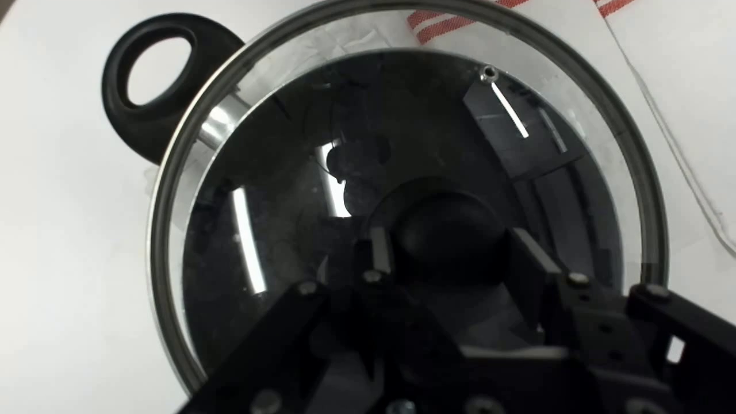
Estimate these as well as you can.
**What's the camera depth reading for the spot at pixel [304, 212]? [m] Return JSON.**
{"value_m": 0.190}

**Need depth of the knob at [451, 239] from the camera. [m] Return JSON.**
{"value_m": 0.152}

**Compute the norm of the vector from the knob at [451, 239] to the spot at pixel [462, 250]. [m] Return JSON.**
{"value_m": 0.006}

